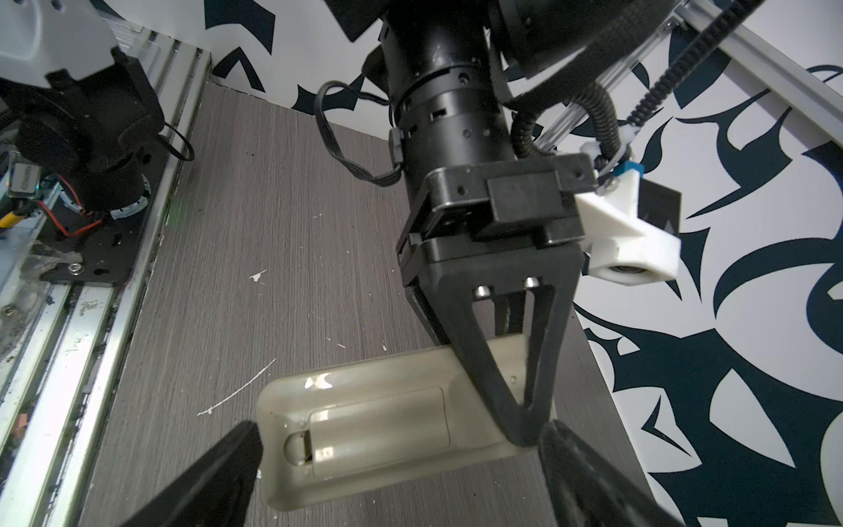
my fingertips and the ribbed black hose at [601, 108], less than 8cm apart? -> No
